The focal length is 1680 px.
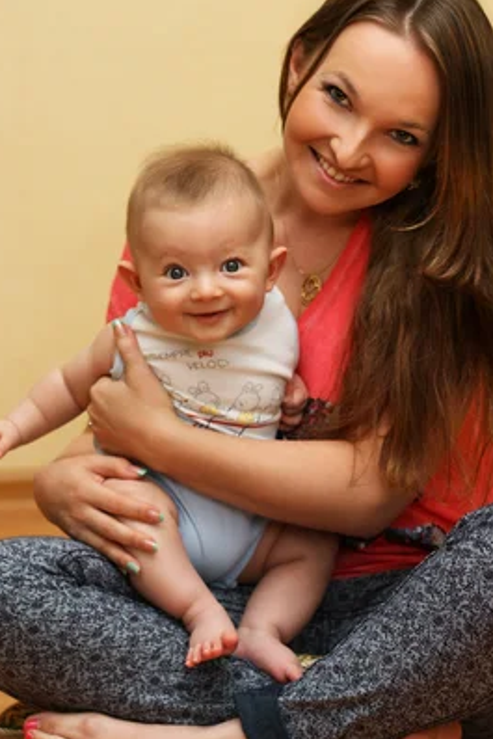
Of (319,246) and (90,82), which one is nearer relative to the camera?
(319,246)

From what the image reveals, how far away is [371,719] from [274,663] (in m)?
0.14

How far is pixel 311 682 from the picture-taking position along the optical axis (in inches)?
67.0

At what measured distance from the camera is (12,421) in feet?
6.01

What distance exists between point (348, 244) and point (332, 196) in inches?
4.5

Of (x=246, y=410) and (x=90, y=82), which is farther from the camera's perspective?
(x=90, y=82)

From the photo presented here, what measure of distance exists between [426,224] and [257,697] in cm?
55

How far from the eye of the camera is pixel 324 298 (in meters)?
1.92

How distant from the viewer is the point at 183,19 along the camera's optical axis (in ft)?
10.3

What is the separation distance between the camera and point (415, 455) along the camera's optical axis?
70.9 inches

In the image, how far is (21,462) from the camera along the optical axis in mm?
3278

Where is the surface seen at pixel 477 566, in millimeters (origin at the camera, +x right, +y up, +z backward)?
(227, -194, -1653)

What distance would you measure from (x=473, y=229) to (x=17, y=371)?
1537 millimetres

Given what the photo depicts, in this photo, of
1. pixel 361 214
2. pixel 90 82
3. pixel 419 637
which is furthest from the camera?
pixel 90 82

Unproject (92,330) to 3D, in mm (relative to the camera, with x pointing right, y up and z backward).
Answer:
(-293, 74, -3198)

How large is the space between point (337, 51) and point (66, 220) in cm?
140

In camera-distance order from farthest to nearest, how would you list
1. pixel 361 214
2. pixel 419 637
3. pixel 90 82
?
pixel 90 82 → pixel 361 214 → pixel 419 637

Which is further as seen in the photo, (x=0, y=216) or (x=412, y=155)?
(x=0, y=216)

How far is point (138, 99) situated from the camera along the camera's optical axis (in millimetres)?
3142

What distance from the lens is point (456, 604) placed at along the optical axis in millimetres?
1649

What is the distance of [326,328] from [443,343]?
14cm

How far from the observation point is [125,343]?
5.98 ft

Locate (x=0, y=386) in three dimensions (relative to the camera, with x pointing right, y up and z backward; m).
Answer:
(-0.47, -0.03, -3.20)
